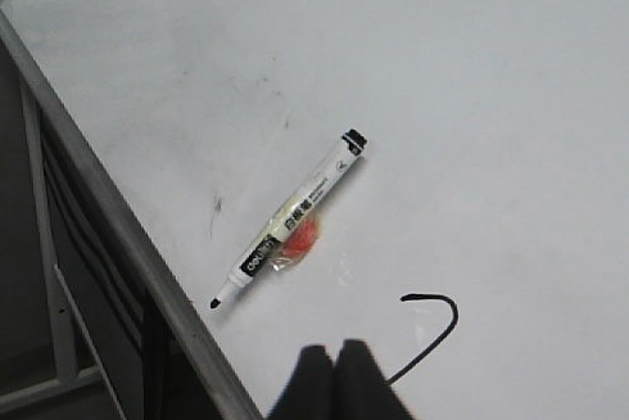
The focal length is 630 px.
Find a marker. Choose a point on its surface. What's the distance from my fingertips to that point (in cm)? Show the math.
Where the fingertips would meet: at (345, 389), depth ≈ 11.7 cm
Marker: at (340, 158), depth ≈ 36.3 cm
Ahead = object depth − fingertip depth = 36.3 − 11.7 = 24.6 cm
Right of the fingertips ≈ -0.1 cm
Down from the fingertips ≈ -6.7 cm
Distance = √(ahead² + right² + down²) = √(24.6² + (-0.1)² + (-6.7)²) = 25.5 cm
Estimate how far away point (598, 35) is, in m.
0.329
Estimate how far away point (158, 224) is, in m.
0.460
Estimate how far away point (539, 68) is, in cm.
34.0
